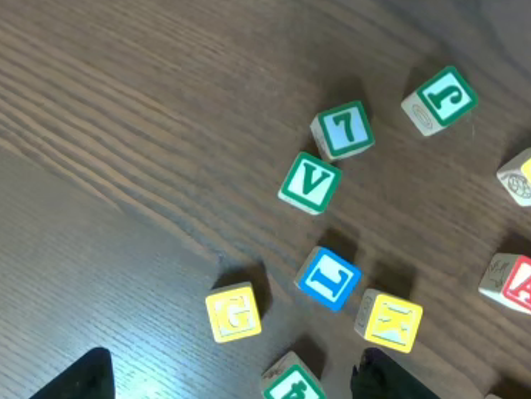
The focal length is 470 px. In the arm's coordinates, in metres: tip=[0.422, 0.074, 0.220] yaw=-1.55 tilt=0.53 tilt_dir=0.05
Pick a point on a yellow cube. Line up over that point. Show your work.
Yellow cube: at (234, 319)
Where the gripper would land: (231, 287)
Gap right in the image ≈ 0.003 m
Gap up in the image ≈ -0.020 m
Image right, in the arm's axes = (cos(yaw), sin(yaw)) = (cos(-1.55), sin(-1.55)) = (0.021, -1.000)
Image up, in the arm's axes = (-sin(yaw), cos(yaw)) = (1.000, 0.021)
Move = gap right × image right + gap up × image up = 0.003 × (0.021, -1.000) + (-0.020) × (1.000, 0.021) = (-0.020, -0.003) m
Goal = tip + move = (0.422, 0.074) + (-0.020, -0.003) = (0.402, 0.071) m
Distance to move = √((-0.020)² + (-0.003)²) = 0.02022 m
Already lined up (within 0.02 m)? 0.02022 ≥ 0.02, so no
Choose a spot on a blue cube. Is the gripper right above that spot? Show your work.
Blue cube: at (330, 275)
Where the gripper would land: (231, 287)
Gap right in the image ≈ 0.061 m
Gap up in the image ≈ 0.008 m
Image right, in the arm's axes = (cos(yaw), sin(yaw)) = (cos(-1.55), sin(-1.55)) = (0.021, -1.000)
Image up, in the arm's axes = (-sin(yaw), cos(yaw)) = (1.000, 0.021)
Move = gap right × image right + gap up × image up = 0.061 × (0.021, -1.000) + 0.008 × (1.000, 0.021) = (0.009, -0.061) m
Goal = tip + move = (0.422, 0.074) + (0.009, -0.061) = (0.431, 0.013) m
Distance to move = √(0.009² + (-0.061)²) = 0.062 m
Lined up (within 0.02 m)? 0.062 ≥ 0.02, so no
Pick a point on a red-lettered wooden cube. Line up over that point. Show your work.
Red-lettered wooden cube: at (520, 282)
Where the gripper would land: (231, 287)
Gap right in the image ≈ 0.179 m
Gap up in the image ≈ 0.005 m
Image right, in the arm's axes = (cos(yaw), sin(yaw)) = (cos(-1.55), sin(-1.55)) = (0.021, -1.000)
Image up, in the arm's axes = (-sin(yaw), cos(yaw)) = (1.000, 0.021)
Move = gap right × image right + gap up × image up = 0.179 × (0.021, -1.000) + 0.005 × (1.000, 0.021) = (0.009, -0.179) m
Goal = tip + move = (0.422, 0.074) + (0.009, -0.179) = (0.431, -0.105) m
Distance to move = √(0.009² + (-0.179)²) = 0.179 m
Already lined up (within 0.02 m)? 0.179 ≥ 0.02, so no
